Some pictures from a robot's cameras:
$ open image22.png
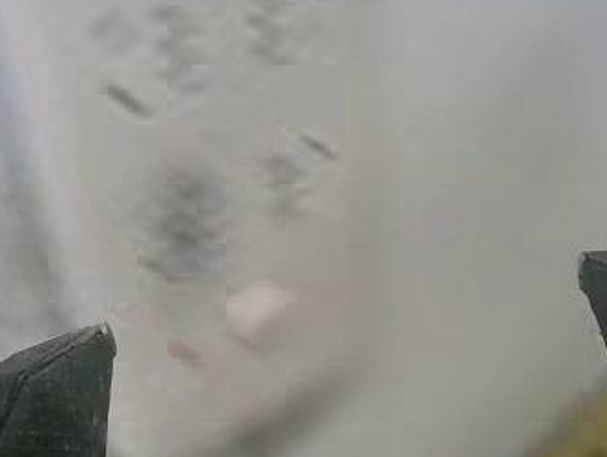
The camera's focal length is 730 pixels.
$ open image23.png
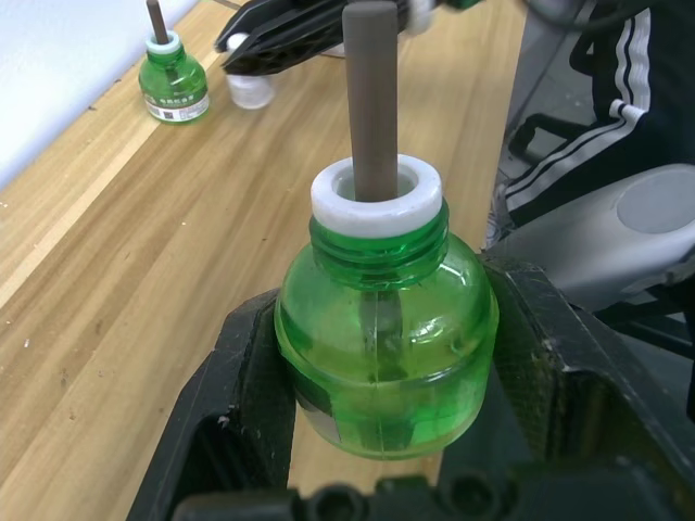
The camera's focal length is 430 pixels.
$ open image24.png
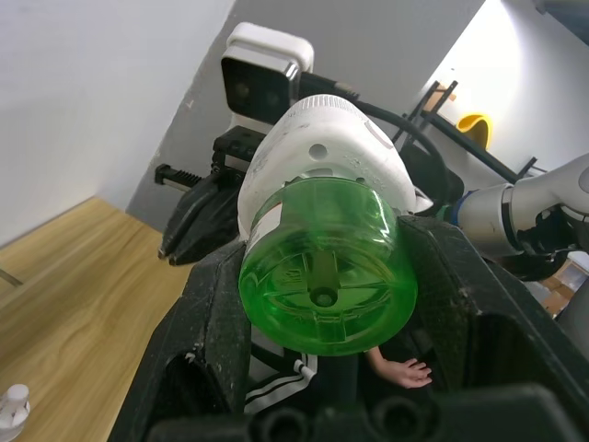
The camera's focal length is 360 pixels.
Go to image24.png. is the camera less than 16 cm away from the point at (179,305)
Yes
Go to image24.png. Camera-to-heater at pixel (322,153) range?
11.4 cm
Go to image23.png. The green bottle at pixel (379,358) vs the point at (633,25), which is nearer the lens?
The green bottle at pixel (379,358)
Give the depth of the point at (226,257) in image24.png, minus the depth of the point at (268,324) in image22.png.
-16.2 cm
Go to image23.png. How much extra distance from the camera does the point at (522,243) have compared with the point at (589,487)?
32.9 cm
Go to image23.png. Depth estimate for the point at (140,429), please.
17.2 cm
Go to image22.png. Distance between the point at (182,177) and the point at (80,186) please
2.9 cm
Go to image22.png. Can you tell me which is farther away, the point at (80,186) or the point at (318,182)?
The point at (318,182)
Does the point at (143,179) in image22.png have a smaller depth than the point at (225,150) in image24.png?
Yes
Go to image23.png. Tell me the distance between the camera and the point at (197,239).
22.1 cm
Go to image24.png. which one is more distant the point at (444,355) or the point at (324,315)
The point at (324,315)
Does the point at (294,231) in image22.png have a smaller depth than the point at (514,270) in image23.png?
No
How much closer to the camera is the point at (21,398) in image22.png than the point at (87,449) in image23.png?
9.1 cm
